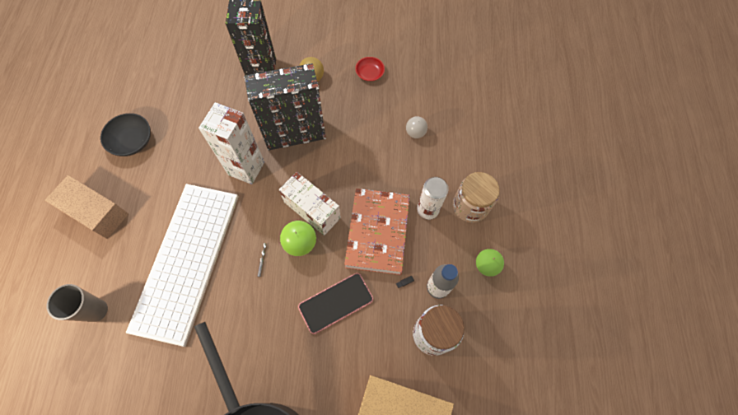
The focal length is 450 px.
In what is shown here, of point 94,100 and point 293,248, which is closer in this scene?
point 293,248

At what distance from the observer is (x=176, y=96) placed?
1201 mm

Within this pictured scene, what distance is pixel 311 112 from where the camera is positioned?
3.401 ft

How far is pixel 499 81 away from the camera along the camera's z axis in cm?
123.5

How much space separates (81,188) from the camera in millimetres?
1029

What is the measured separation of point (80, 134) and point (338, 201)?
0.686 meters

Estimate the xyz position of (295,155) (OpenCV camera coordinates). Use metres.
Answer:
(-0.186, -0.132, 1.142)

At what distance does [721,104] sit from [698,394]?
0.769m

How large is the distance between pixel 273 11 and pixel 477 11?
594 mm

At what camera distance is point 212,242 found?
1.036 meters

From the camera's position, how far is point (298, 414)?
91.7 centimetres

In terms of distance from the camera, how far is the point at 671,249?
3.493 feet

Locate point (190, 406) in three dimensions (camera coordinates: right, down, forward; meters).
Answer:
(-0.365, 0.407, 0.925)

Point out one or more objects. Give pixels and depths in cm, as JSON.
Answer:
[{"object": "can", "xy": [432, 198], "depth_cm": 96.2}, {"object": "box", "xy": [86, 207], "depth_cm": 101.2}, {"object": "cup", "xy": [72, 301], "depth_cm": 94.7}]

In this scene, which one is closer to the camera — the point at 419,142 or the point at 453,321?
the point at 453,321

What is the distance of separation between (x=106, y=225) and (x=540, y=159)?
3.448ft

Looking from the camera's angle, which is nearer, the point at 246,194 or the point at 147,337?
the point at 147,337

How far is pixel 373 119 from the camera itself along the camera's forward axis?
118.3cm
